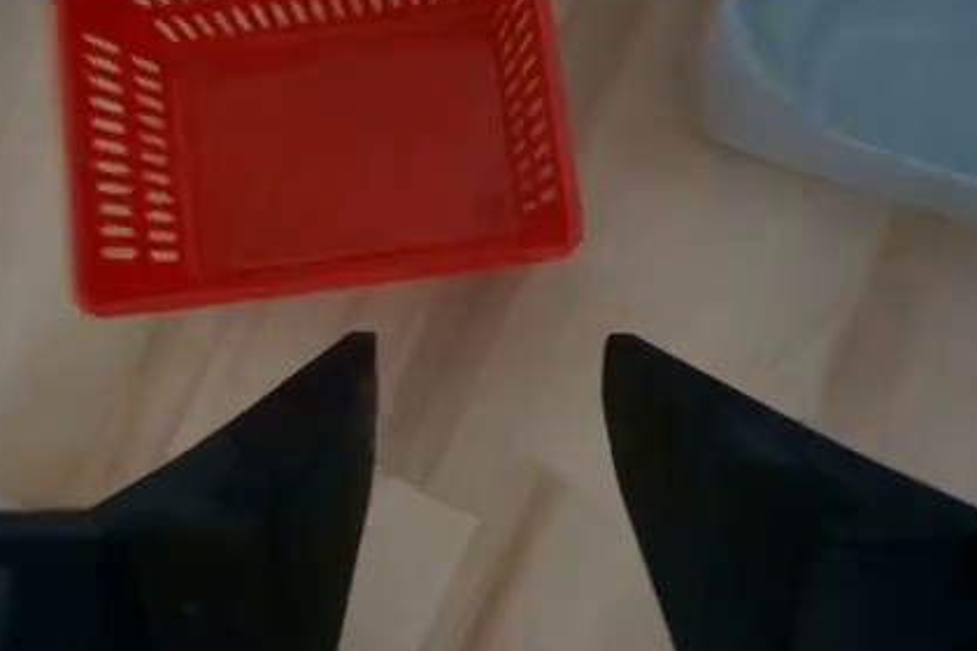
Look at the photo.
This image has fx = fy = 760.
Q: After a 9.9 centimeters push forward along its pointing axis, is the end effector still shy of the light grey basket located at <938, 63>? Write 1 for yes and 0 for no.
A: 1
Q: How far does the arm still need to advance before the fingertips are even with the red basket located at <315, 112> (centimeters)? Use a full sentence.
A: The fingertips would come level with the red basket located at <315, 112> after a forward move of 18.5 centimeters.
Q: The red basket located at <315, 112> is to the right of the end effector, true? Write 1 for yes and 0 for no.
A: 0
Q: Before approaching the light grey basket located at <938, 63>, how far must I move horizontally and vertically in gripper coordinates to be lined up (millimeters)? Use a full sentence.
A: Aligning the claw with the light grey basket located at <938, 63> in the gripper frame takes 171 millimeters to the right and 25 millimeters up.
